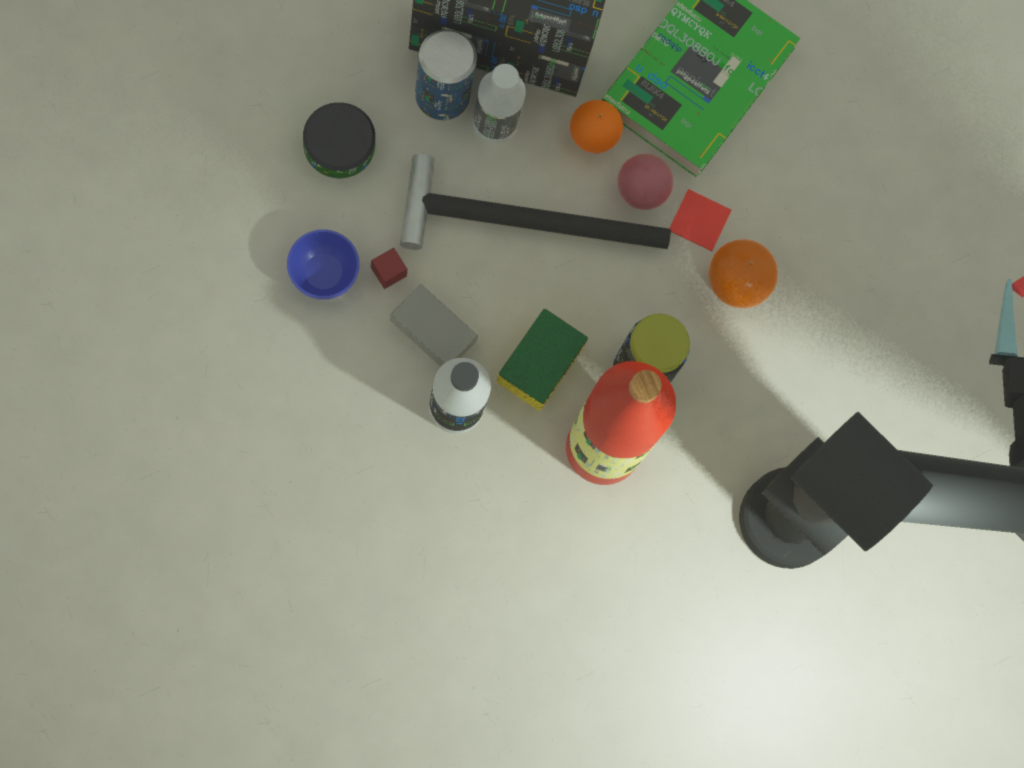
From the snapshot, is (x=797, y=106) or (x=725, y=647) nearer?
(x=725, y=647)

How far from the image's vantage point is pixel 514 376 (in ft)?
7.055

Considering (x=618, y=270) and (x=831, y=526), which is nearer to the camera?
(x=831, y=526)

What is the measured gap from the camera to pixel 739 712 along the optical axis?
6.969ft

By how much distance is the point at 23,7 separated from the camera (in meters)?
2.244

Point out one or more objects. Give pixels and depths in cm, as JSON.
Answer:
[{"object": "can", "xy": [339, 140], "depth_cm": 220.4}, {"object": "block", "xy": [389, 268], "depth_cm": 217.7}]

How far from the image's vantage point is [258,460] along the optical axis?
7.026 feet

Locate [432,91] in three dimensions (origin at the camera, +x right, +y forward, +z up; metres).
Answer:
(-0.092, 2.177, 0.337)

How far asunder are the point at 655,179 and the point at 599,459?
357 mm

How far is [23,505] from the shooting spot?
6.908ft

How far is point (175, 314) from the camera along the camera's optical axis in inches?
85.54

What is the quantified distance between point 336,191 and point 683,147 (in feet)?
1.361

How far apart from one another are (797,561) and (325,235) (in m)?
0.657

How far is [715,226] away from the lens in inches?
88.80

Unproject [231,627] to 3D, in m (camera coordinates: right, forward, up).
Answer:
(-0.311, 2.095, -0.270)

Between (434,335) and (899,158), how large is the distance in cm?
61.8

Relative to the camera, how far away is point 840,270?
226.0 cm
